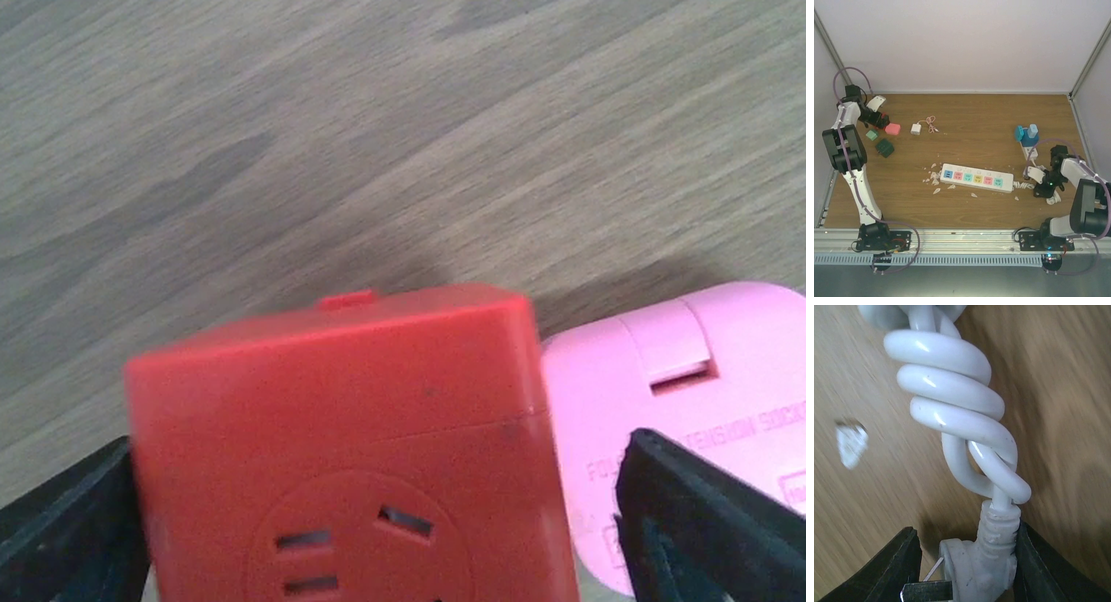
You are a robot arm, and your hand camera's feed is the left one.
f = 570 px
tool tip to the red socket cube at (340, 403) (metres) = 0.03
